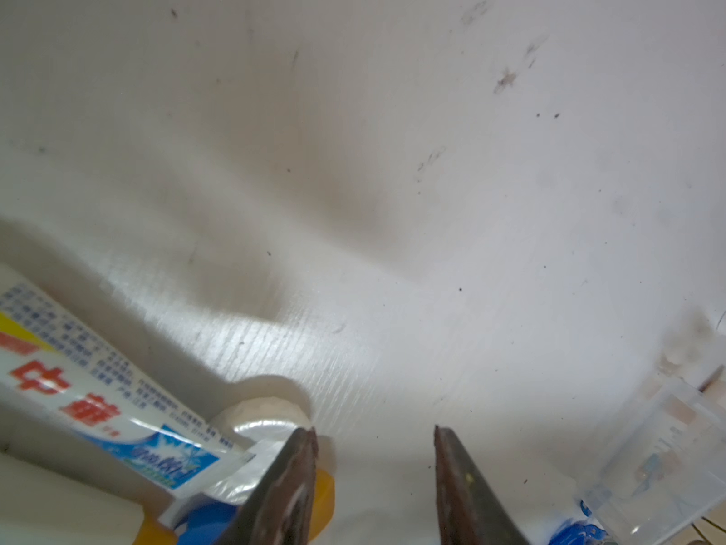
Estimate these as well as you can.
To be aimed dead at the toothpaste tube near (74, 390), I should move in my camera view up.
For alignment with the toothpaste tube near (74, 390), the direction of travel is left.
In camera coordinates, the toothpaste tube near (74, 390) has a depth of 7.9 cm.
